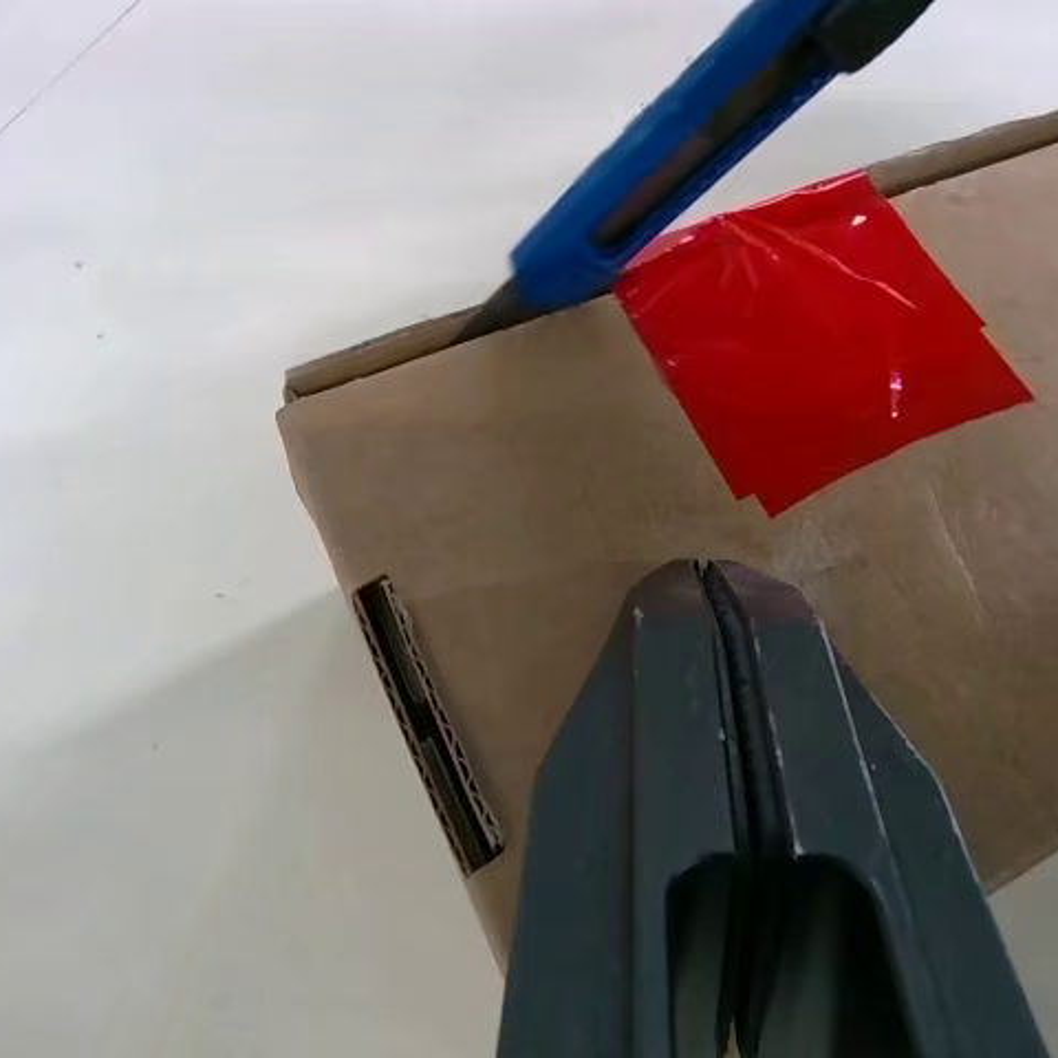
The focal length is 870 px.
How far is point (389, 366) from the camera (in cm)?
11.9
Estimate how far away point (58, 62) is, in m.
0.215
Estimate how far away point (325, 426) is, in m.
0.113
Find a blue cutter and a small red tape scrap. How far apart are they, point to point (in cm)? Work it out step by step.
Blue cutter: at (783, 49), depth ≈ 11.3 cm
Small red tape scrap: at (812, 342), depth ≈ 12.3 cm
Difference in the image plane ≈ 3.7 cm
Depth difference = 12.3 - 11.3 = 1.0 cm
Distance = sqrt(difference in the image plane^2 + depth difference^2) = sqrt(3.7^2 + 1.0^2) = 3.8 cm
